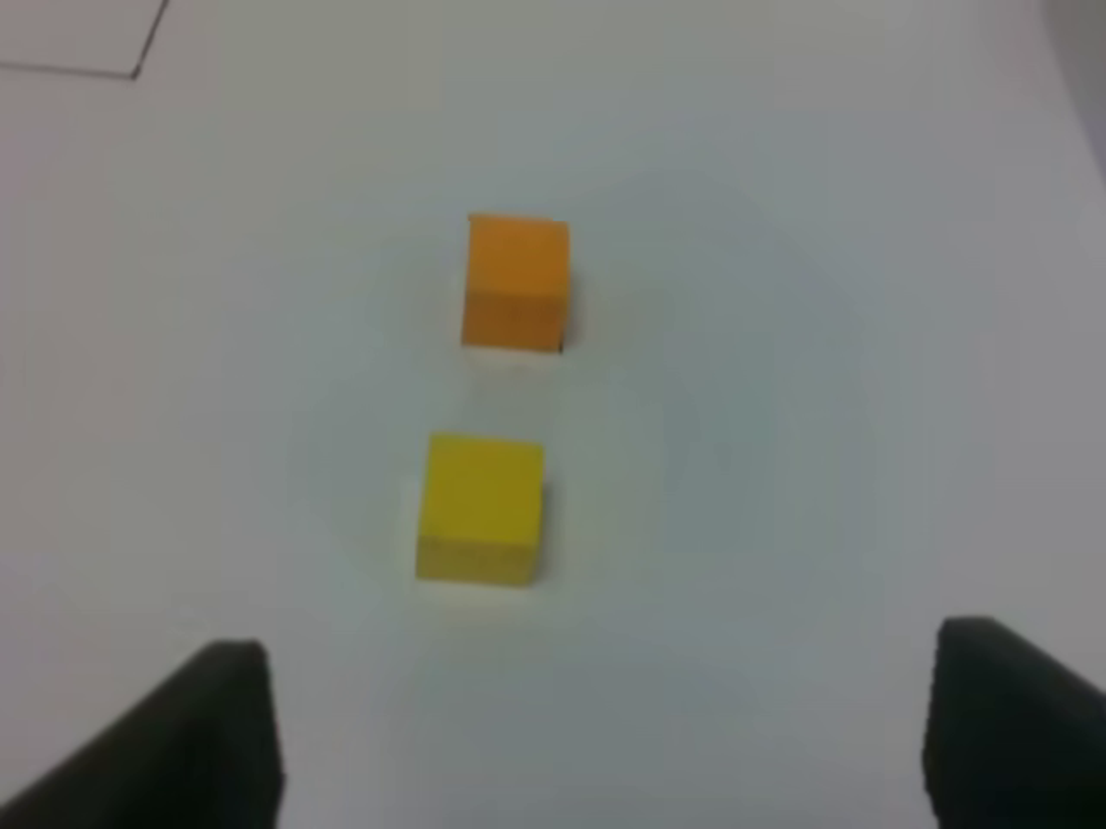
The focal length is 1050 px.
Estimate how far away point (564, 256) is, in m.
0.422
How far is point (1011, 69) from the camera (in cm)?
60.9
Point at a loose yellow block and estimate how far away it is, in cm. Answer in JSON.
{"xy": [481, 506], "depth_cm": 35.9}
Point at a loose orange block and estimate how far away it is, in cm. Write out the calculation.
Position in the image: (515, 280)
Edges: (513, 350), (522, 219)
Apparent size = sqrt((522 - 513)**2 + (350 - 219)**2) = 131 px
True size ~ 5.4 cm
Depth = focal length * true size / apparent size = 1050 * 5.4 / 131 = 43.3 cm
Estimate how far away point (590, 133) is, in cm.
52.5
